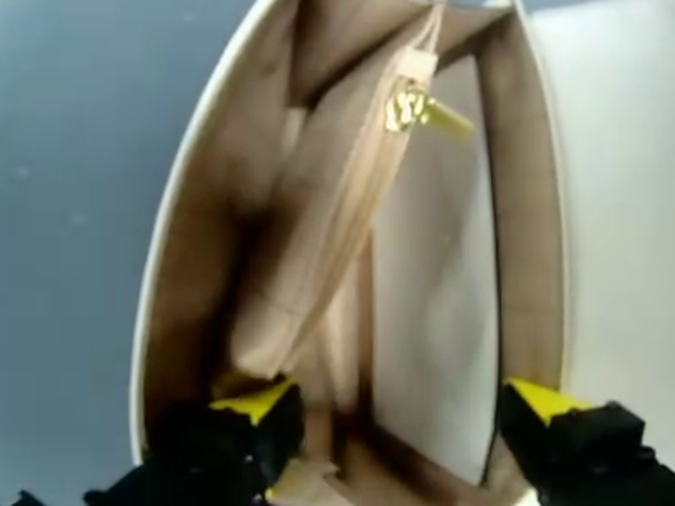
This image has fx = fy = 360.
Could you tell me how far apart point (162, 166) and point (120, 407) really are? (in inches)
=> 5.1in
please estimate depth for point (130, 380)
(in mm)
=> 161mm
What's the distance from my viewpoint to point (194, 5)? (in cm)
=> 17.4cm
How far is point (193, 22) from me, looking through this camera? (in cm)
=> 17.5cm
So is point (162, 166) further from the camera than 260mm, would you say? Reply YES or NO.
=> NO
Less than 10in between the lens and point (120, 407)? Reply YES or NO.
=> YES
